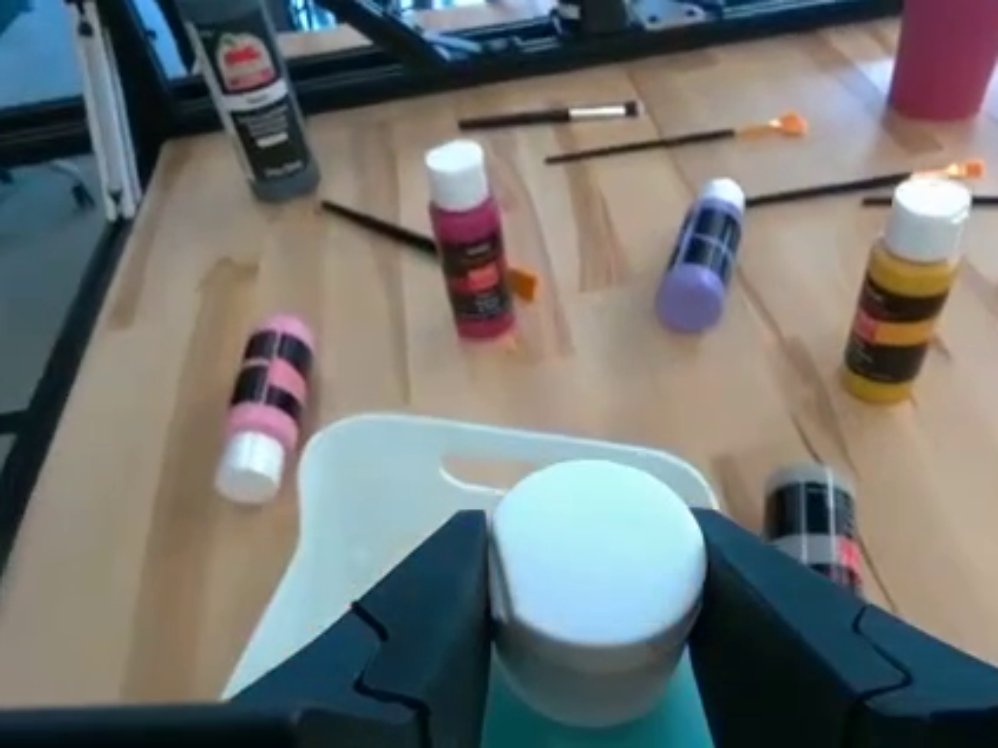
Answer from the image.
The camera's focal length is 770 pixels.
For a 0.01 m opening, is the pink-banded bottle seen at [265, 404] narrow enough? No.
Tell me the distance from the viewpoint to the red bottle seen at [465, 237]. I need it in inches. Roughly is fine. I'd say 14 in.
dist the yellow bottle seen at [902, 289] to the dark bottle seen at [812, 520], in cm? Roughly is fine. About 10 cm.
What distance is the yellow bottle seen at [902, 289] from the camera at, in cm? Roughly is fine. The camera is 31 cm from the yellow bottle seen at [902, 289].
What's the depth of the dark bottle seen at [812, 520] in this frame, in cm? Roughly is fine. Depth: 28 cm.
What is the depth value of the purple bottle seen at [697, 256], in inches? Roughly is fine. The camera is 15 in from the purple bottle seen at [697, 256].
